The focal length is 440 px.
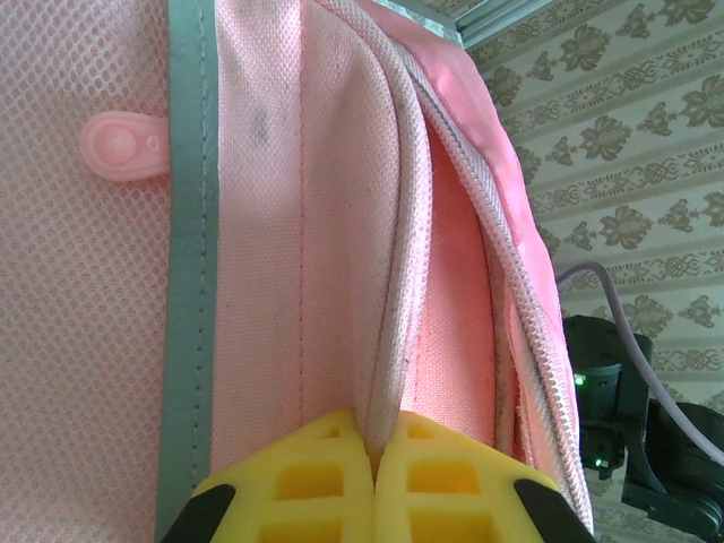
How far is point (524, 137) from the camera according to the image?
0.75 m

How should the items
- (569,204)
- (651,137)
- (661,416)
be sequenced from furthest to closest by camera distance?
(569,204), (651,137), (661,416)

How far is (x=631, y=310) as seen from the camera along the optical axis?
685 mm

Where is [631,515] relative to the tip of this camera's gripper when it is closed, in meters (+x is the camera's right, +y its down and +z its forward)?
(0.443, 0.372, 0.635)

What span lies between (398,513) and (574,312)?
775 mm

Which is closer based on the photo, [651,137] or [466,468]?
[466,468]

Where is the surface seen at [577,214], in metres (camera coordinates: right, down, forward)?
(0.345, -0.094, 0.715)

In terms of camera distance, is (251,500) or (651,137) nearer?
(251,500)

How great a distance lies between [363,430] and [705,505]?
1.085 ft

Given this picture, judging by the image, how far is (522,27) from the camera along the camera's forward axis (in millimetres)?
724

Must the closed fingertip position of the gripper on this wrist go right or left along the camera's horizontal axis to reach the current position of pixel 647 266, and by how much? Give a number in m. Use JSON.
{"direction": "right", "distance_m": 0.425}

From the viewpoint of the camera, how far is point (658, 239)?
0.65 meters

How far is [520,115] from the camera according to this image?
2.457 ft

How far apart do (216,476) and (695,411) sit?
382 mm

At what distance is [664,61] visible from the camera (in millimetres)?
608

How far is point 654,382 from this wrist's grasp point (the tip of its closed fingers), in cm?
28.2

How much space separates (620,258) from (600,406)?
0.45 metres

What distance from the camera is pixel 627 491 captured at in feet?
1.04

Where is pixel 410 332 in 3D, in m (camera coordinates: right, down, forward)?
(0.008, 0.010, 0.077)

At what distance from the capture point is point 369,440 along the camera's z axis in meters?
0.08

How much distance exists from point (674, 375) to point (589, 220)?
0.27 m

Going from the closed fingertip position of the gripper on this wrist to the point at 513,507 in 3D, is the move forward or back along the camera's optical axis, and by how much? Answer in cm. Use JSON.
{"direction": "back", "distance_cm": 3.6}

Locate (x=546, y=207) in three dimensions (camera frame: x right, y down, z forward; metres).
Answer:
(0.308, -0.110, 0.746)

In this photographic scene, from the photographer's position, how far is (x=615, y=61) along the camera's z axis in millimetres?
645

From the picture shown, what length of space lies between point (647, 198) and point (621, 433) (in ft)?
1.50

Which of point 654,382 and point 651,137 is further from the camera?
point 651,137

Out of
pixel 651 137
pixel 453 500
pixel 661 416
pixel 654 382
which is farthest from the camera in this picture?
pixel 651 137
